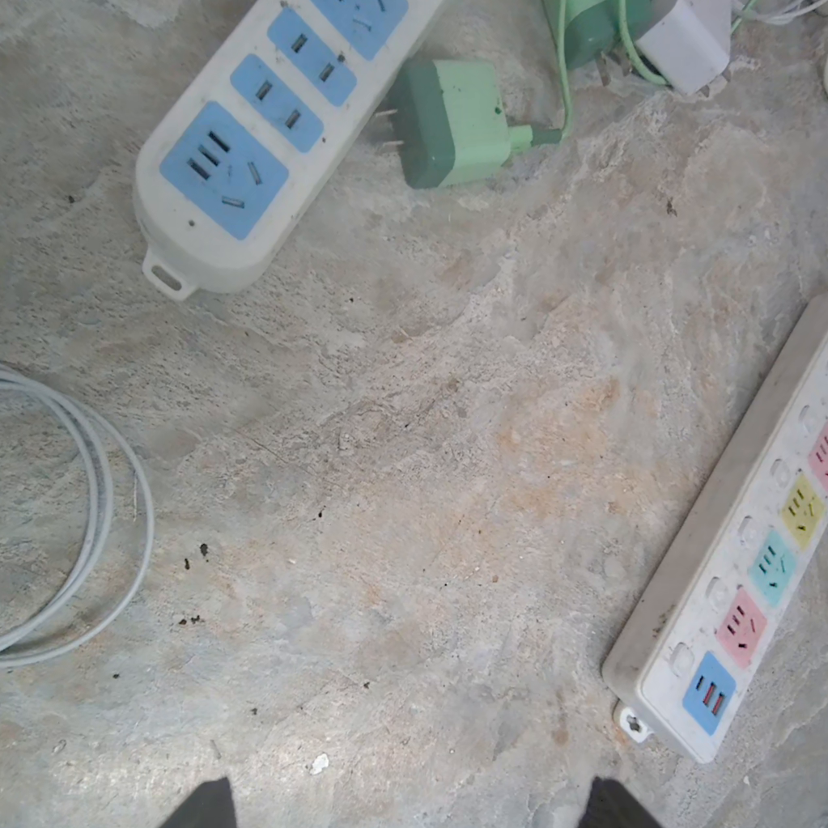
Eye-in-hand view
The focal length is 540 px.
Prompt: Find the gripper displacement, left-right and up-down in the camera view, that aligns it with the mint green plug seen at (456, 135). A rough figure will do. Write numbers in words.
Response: Eighteen millimetres right, one hundred nine millimetres up.

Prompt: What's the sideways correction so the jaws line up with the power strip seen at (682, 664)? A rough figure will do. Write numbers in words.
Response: One hundred forty-five millimetres right.

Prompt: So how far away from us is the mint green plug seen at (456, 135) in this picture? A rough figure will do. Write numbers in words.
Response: Two hundred thirty-three millimetres.

